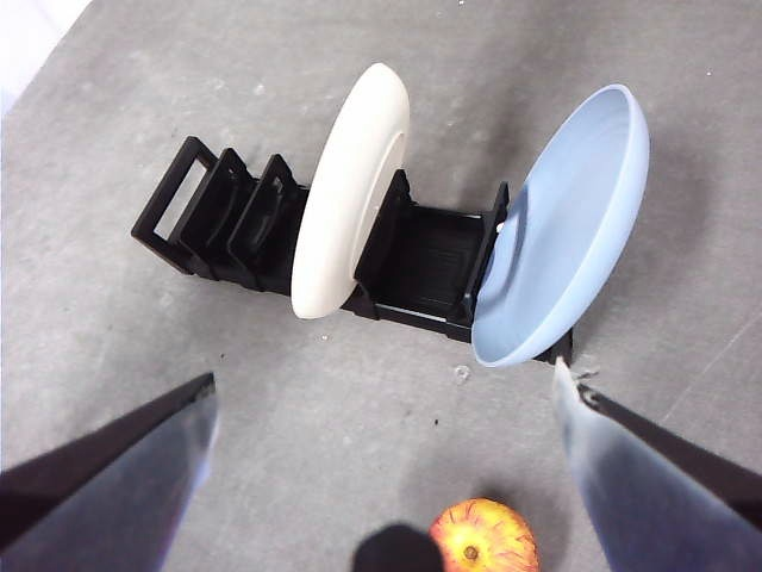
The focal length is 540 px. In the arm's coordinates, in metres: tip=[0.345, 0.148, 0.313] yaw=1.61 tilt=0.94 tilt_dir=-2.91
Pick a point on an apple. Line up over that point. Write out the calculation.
Apple: at (481, 538)
Where the gripper would land: (484, 520)
Offset right in the image ≈ -0.002 m
Offset up in the image ≈ -0.010 m
Image right, in the arm's axes = (cos(yaw), sin(yaw)) = (cos(1.61), sin(1.61)) = (-0.039, 0.999)
Image up, in the arm's axes = (-sin(yaw), cos(yaw)) = (-0.999, -0.039)
Move = offset right · image right + offset up · image up = -0.002 · (-0.039, 0.999) + (-0.010) · (-0.999, -0.039) = (0.010, -0.002) m
New position = tip + move = (0.345, 0.148) + (0.010, -0.002) = (0.355, 0.146) m
Distance to move = √(0.010² + (-0.002)²) = 0.010 m
Lined up before moving (within 0.02 m)? 0.010 < 0.02, so yes
